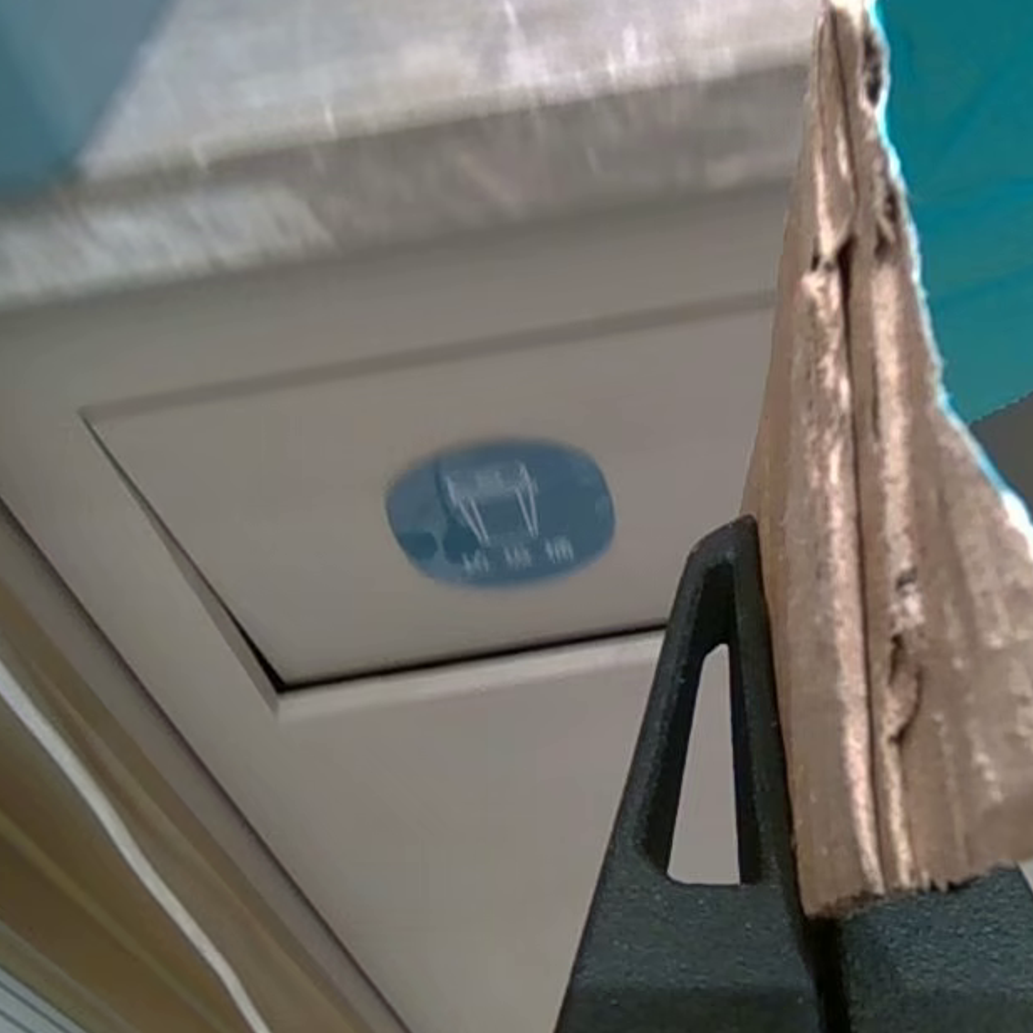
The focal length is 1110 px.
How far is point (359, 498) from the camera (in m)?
0.48
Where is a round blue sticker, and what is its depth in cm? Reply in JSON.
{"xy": [500, 512], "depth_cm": 50.0}
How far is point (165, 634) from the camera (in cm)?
51.4
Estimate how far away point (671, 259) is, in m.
0.40
